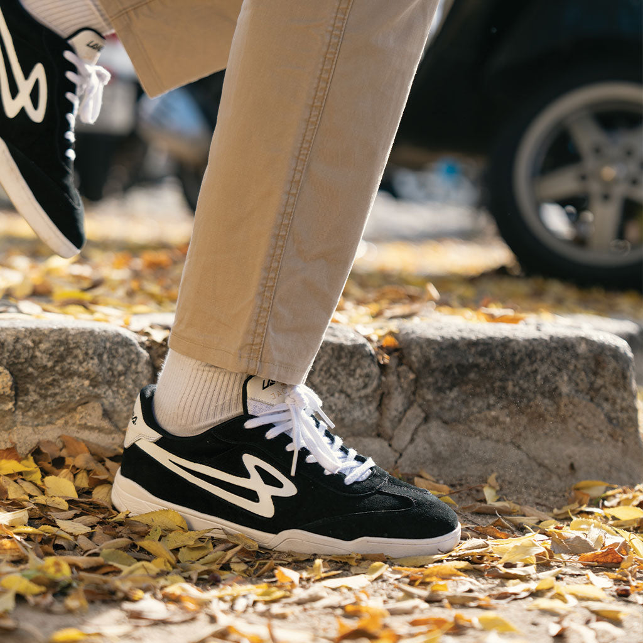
The camera is separated from the white outsole at pixel x=284, y=539 by 89 centimetres.
The black suede upper at pixel x=309, y=478 lies at a distance from the white ribbed sock at pixel x=195, y=395 of about 12 centimetres.
From the lens, the black suede upper at pixel x=309, y=478 is about 89 centimetres away.
From the camera's viewpoint, the closer of the surface at x=356, y=358 and the white ribbed sock at pixel x=195, y=395 is the white ribbed sock at pixel x=195, y=395.
Between the surface at x=313, y=169 and the surface at x=387, y=439, the one closer to the camera is the surface at x=313, y=169.
The distance between the lens and the surface at x=389, y=336 is 115 centimetres.
